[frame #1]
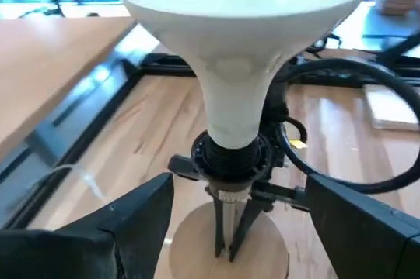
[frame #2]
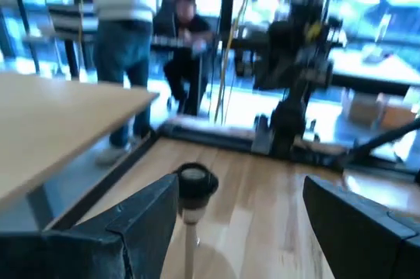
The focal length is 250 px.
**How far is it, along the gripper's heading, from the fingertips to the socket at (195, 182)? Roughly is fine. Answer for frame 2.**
About 0.12 meters.

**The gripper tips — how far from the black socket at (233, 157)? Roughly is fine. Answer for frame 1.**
About 0.07 meters.

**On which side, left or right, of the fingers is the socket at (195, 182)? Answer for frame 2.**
Left.

